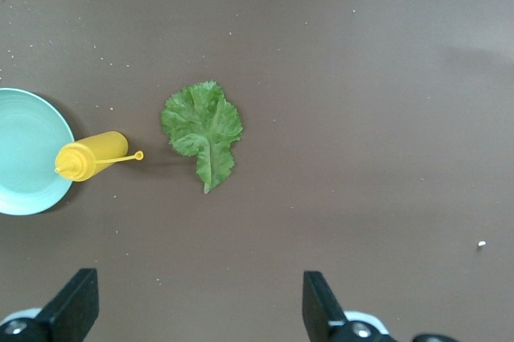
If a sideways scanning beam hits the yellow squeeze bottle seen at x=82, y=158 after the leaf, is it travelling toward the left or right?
left
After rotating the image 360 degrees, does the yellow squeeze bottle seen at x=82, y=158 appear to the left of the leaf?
yes
